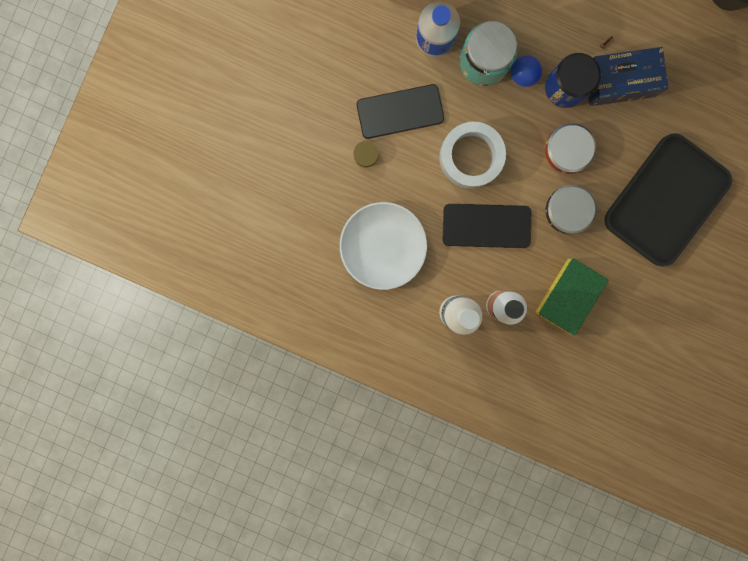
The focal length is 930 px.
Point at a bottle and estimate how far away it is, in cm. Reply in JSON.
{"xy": [506, 307], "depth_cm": 149.7}
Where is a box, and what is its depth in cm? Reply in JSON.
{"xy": [629, 76], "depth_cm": 157.1}
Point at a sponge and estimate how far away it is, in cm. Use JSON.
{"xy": [572, 296], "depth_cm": 161.4}
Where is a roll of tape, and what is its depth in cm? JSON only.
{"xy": [486, 136], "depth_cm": 160.7}
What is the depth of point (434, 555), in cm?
242.8
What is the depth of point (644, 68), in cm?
157.0
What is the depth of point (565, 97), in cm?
156.4
